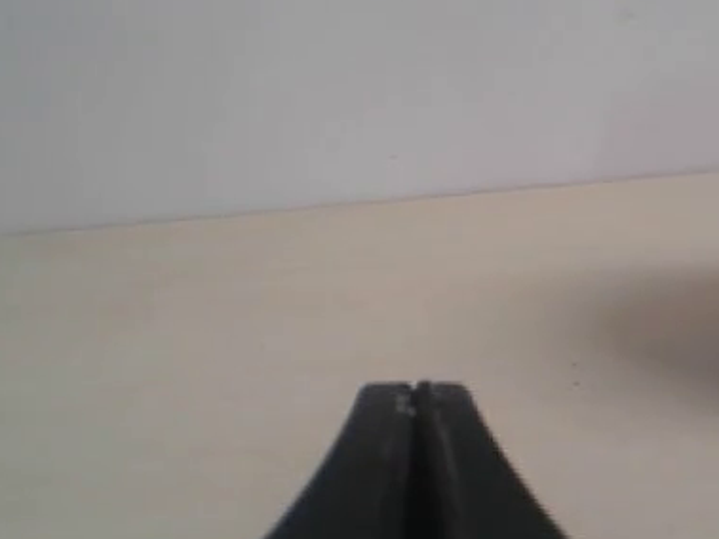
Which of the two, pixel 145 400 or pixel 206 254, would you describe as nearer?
pixel 145 400

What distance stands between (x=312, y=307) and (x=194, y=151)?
0.628ft

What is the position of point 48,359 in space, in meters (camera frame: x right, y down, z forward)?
(-0.181, 0.051, 0.568)

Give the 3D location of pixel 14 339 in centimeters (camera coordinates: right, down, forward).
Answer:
(-21.0, 4.2, 59.5)

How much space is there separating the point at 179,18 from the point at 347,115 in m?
0.134

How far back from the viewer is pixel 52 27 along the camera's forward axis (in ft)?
2.135

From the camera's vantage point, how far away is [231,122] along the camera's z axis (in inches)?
26.97

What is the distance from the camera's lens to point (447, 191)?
2.338 ft

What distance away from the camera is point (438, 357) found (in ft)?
1.657

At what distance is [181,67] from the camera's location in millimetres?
663

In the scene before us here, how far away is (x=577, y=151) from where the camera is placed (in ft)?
2.265

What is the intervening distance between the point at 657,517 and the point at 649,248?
224mm

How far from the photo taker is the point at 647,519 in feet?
1.255

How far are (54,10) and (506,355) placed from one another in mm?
391

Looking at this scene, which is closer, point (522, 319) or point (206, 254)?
point (522, 319)

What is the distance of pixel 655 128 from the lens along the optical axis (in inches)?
26.70

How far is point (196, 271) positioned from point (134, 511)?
229 millimetres

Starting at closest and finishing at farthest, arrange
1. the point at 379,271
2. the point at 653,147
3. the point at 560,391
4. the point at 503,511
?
1. the point at 503,511
2. the point at 560,391
3. the point at 379,271
4. the point at 653,147

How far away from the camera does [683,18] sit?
0.632 metres

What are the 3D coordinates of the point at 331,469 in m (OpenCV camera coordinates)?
(-0.003, 0.020, 0.094)

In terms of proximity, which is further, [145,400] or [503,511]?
[145,400]

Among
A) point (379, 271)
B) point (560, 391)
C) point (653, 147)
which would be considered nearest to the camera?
point (560, 391)

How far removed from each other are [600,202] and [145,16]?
337mm
